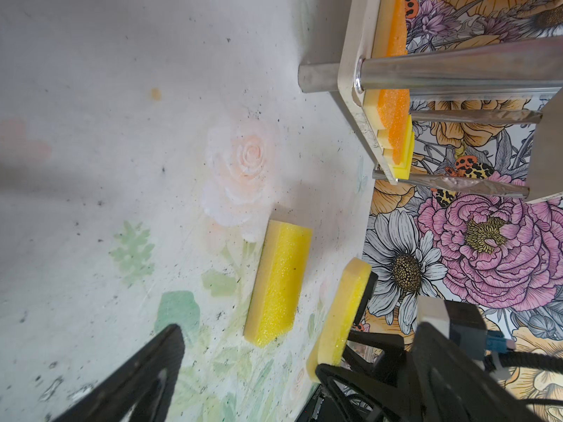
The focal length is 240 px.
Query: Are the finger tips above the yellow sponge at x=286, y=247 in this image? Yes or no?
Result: No.
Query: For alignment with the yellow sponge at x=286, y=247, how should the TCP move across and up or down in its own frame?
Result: Left by 1.6 cm, then down by 5.8 cm.
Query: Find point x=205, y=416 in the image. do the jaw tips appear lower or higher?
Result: Higher.
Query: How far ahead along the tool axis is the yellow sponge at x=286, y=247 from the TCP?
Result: 13.6 cm.
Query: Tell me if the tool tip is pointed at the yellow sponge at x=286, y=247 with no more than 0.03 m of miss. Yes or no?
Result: No.
